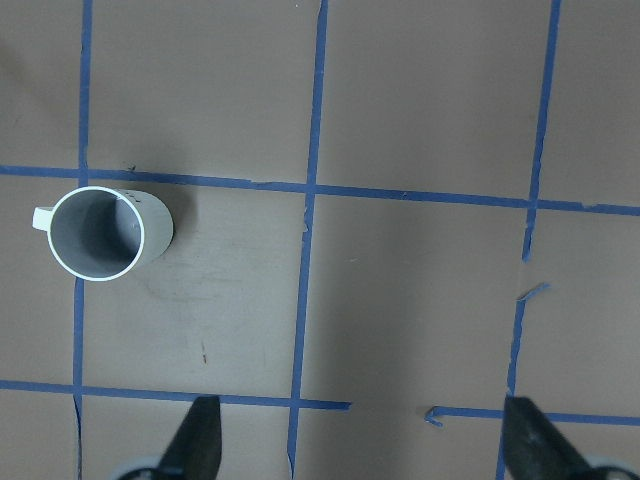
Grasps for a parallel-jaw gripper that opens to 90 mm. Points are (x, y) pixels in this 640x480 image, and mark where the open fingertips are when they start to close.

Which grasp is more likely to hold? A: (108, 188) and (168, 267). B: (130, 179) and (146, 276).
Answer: B

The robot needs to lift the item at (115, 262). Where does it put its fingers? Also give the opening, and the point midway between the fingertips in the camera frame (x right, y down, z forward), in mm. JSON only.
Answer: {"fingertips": [[99, 182], [120, 279]], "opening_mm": 90, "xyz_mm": [-193, -9, 422]}

